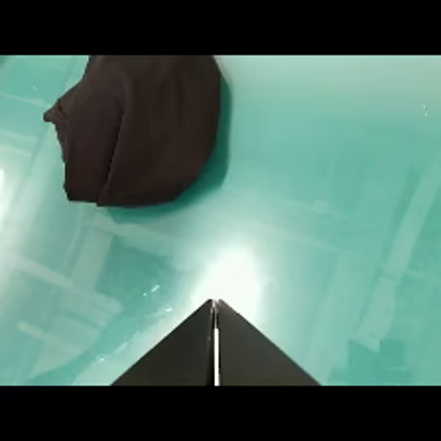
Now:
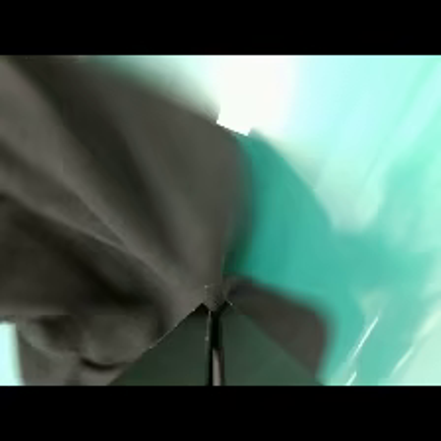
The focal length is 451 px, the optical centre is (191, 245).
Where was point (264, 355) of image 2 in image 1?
on the gripper
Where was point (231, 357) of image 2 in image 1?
on the gripper
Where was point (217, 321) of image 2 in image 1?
on the gripper
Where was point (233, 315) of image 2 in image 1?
on the gripper
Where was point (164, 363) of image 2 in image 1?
on the gripper
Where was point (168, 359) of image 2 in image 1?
on the gripper
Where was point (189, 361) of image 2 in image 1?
on the gripper
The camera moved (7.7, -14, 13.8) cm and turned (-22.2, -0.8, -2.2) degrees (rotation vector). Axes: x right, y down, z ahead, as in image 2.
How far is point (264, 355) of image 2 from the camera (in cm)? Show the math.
In image 1: it moves with the camera, so can't triangulate
Depth: about 14.2 cm
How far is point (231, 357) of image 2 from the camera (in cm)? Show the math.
In image 1: it moves with the camera, so can't triangulate
Depth: about 14.4 cm
